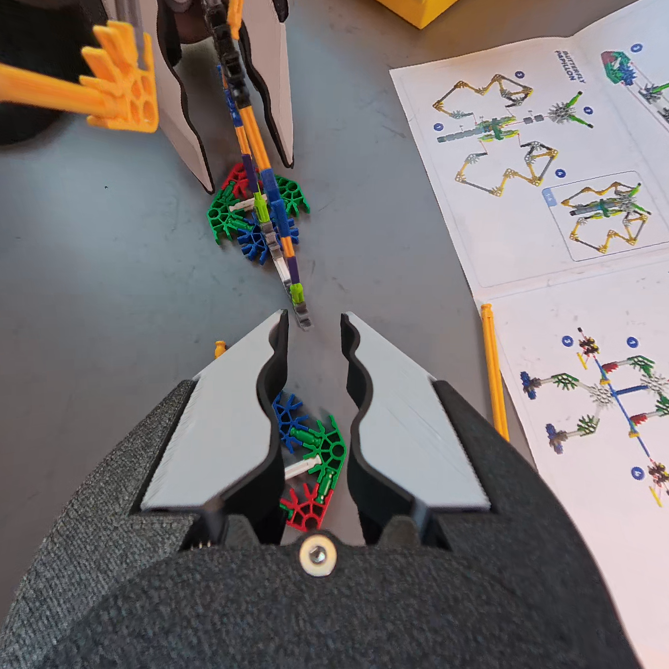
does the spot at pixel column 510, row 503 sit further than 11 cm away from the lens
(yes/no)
No.
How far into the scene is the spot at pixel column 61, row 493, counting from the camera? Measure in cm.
15.8 cm.
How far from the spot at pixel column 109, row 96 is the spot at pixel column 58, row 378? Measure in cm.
16.5 cm.
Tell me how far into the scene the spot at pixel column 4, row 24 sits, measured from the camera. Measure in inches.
8.8 in.
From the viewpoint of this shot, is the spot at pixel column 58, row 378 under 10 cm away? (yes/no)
No.
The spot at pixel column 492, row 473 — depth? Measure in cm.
7.0 cm.
